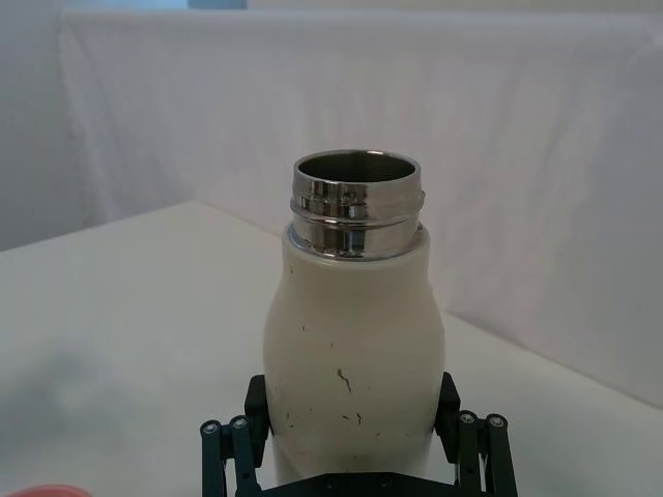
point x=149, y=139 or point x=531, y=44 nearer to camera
point x=531, y=44
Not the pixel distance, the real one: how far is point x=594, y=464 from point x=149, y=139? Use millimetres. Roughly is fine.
794
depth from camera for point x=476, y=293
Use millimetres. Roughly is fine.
437
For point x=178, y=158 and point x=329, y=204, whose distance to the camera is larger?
point x=178, y=158
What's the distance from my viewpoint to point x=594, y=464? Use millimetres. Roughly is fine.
289
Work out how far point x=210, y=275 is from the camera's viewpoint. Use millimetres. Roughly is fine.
512
